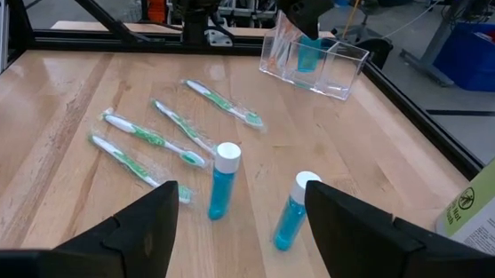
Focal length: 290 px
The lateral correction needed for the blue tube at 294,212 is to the right.
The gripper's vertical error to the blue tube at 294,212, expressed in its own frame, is 3.5 in down.
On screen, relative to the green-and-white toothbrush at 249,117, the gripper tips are lower.
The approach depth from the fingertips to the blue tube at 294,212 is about 4.6 in.
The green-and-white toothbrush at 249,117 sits 17.1 in from the camera.
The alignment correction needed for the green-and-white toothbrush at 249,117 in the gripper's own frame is 1.6 in right and 2.4 in down.
